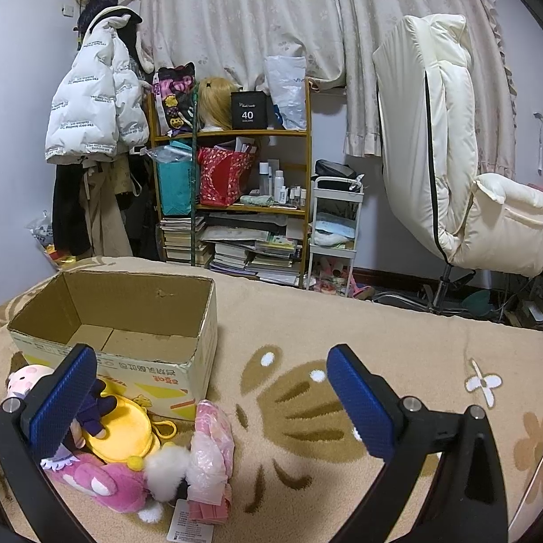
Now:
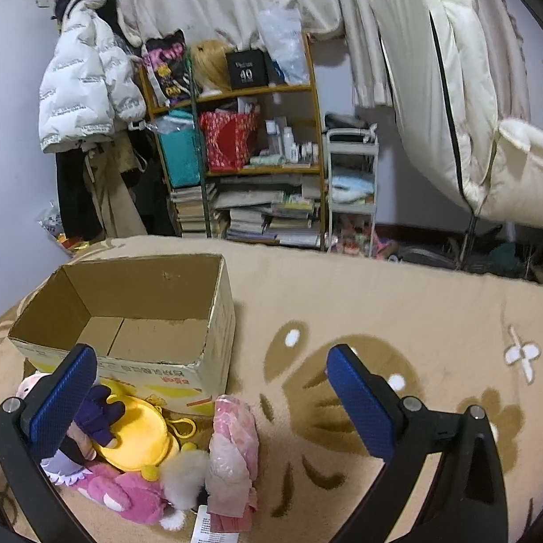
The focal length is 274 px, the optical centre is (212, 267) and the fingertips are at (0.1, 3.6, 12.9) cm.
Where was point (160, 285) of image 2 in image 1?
[153, 301]
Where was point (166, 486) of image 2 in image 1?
[149, 477]
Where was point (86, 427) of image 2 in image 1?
[79, 416]
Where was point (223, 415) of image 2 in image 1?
[204, 416]
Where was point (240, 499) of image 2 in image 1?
[218, 489]
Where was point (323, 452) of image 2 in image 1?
[292, 457]
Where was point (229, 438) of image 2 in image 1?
[209, 435]
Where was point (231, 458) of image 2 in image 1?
[211, 452]
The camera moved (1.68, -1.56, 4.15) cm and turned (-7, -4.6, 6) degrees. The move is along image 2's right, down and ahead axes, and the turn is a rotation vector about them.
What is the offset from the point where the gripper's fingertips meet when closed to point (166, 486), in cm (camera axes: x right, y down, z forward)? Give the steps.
Same point in image 1: (149, 477)
Lens distortion: too large to triangulate
Depth by eye ~ 17.3 cm
Right of the camera ~ -3.8 cm
Down from the camera ~ 18.4 cm
Offset = (right, down, depth) - fingertips = (-3.8, 18.4, 17.3) - (0.1, 3.6, 12.9) = (-3.9, 14.8, 4.4) cm
Would the fingertips close on that exact spot? no
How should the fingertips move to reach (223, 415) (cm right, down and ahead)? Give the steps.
Same point in image 1: (204, 416)
Lens distortion: significant, but it mostly cancels in the depth
Without the rotation = (204, 416) rotated by (7, 4.6, -6) degrees = (239, 374)
Parallax in y = 374 - 415 = -41 px
Pixels from centre = 374 - 267 = 107 px
Depth = (focal length * move down - pixels from centre * move ahead) / parallax = (274 * (-1.56) - 107 * 4.15) / (-41) = (-427.44 - 444.05) / (-41) = -871.49 / (-41) = 21.3 cm
Right of the camera ~ 1.0 cm
Down from the camera ~ 12.9 cm
Offset = (right, down, depth) - fingertips = (1.0, 12.9, 21.3) - (0.1, 3.6, 12.9) = (0.9, 9.3, 8.4) cm
Would the fingertips close on that exact spot? no
